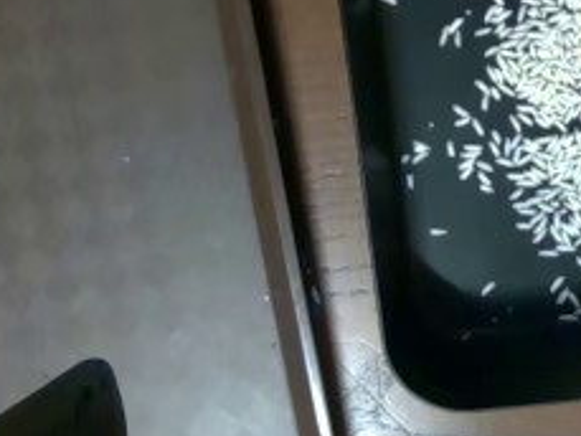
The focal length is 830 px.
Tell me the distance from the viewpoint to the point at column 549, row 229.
28.0 cm
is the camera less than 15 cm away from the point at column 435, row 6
No
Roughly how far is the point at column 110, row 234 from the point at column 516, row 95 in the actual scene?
15.1 cm
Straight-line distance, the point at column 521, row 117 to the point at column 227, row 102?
10.2 cm
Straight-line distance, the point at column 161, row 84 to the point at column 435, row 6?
9.8 cm
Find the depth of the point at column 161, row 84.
29.0 cm
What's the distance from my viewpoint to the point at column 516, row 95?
27.1 cm
